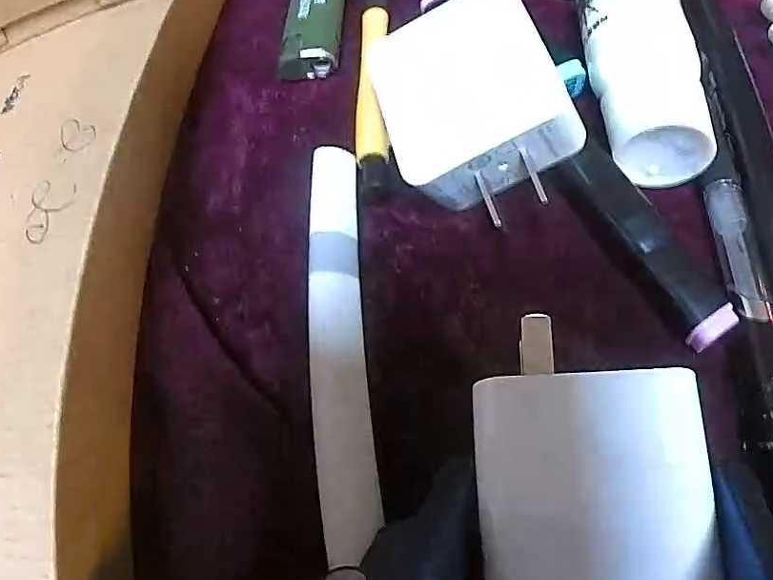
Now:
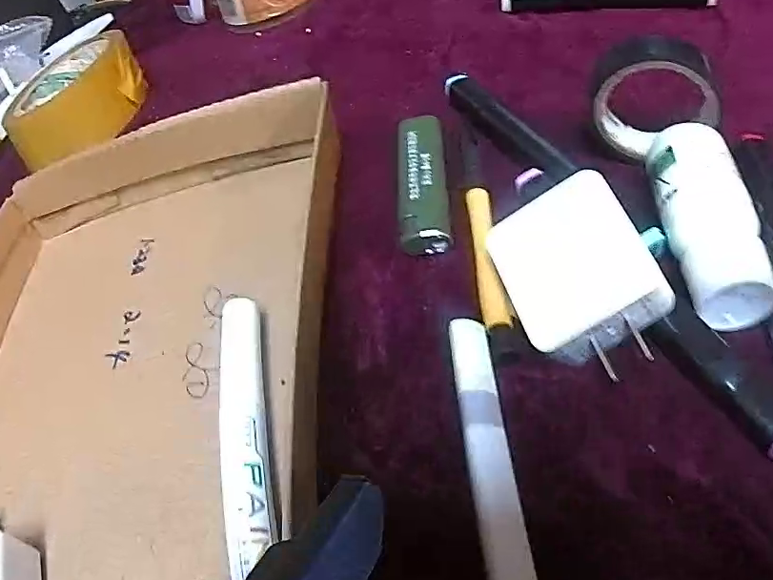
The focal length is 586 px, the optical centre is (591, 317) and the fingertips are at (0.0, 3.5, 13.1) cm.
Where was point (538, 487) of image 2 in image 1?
[392, 357]
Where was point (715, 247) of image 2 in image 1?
[641, 82]
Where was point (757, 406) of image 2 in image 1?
[677, 279]
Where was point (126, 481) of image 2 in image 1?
out of view
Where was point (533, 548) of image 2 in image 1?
[376, 434]
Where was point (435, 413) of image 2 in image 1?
[285, 264]
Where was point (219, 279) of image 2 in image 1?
[80, 110]
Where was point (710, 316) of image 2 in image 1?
[630, 166]
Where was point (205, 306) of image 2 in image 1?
[61, 141]
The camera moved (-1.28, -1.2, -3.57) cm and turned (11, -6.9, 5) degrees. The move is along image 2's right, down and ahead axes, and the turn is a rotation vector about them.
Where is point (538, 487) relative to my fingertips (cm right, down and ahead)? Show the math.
Match in image 1: (392, 357)
Lens distortion: too large to triangulate
Depth by eye ≈ 16.8 cm
Right of the camera = (x - centre x) · depth / focal length = (538 - 591) · 16.8 / 586 = -1.5 cm
Down from the camera = (y - centre y) · depth / focal length = (487 - 317) · 16.8 / 586 = 4.9 cm
Offset = (right, down, depth) - fingertips = (-1.5, 4.9, 16.8) - (0.0, 3.5, 13.1) = (-1.5, 1.4, 3.7) cm
Would closing now pinch that exact spot? no
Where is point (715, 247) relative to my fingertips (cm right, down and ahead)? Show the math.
Match in image 1: (641, 82)
Lens distortion: too large to triangulate
Depth by eye ≈ 19.3 cm
Right of the camera = (x - centre x) · depth / focal length = (715 - 591) · 19.3 / 586 = 4.1 cm
Down from the camera = (y - centre y) · depth / focal length = (247 - 317) · 19.3 / 586 = -2.3 cm
Offset = (right, down, depth) - fingertips = (4.1, -2.3, 19.3) - (0.0, 3.5, 13.1) = (4.1, -5.8, 6.2) cm
Would closing now pinch that exact spot? no
